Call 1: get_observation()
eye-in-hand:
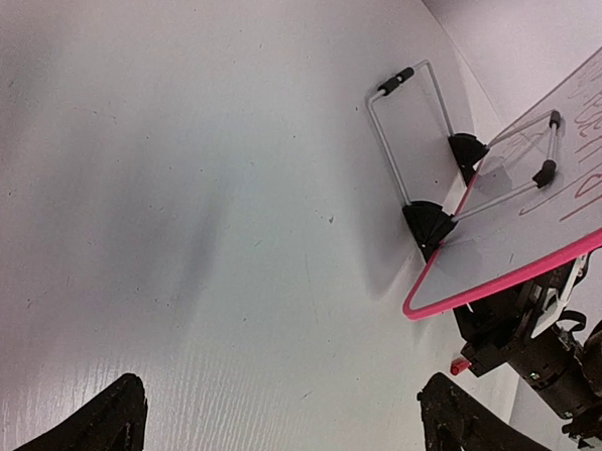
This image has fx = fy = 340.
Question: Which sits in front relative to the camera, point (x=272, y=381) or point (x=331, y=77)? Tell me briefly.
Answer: Point (x=272, y=381), it seems.

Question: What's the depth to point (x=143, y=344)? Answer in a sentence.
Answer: I'd say 0.142 meters.

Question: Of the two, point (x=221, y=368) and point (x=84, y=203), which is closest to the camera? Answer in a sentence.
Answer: It looks like point (x=84, y=203) is nearer.

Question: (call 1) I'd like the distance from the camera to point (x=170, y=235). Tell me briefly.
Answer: Somewhere near 0.156 meters.

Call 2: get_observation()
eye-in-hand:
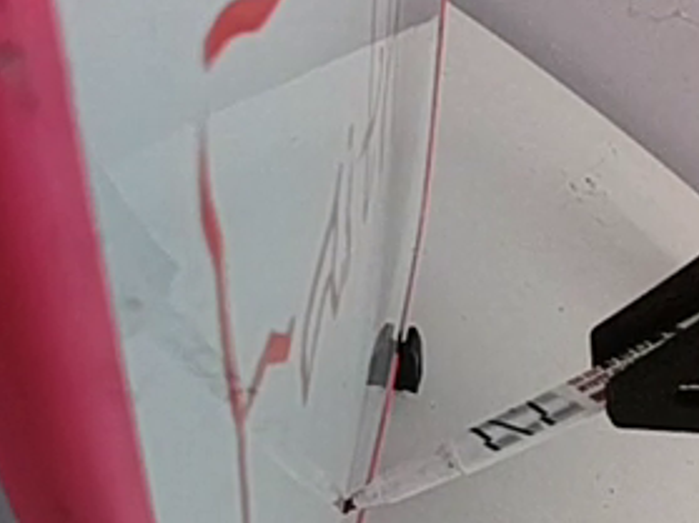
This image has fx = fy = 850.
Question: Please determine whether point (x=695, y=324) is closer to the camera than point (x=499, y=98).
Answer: Yes

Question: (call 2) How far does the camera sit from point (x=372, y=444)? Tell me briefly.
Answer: About 0.350 meters.

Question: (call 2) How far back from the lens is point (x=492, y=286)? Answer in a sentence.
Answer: Its depth is about 0.474 meters.

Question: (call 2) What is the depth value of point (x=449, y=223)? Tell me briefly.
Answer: Roughly 0.497 meters.

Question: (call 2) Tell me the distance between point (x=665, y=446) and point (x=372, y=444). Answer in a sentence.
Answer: I get 0.200 meters.

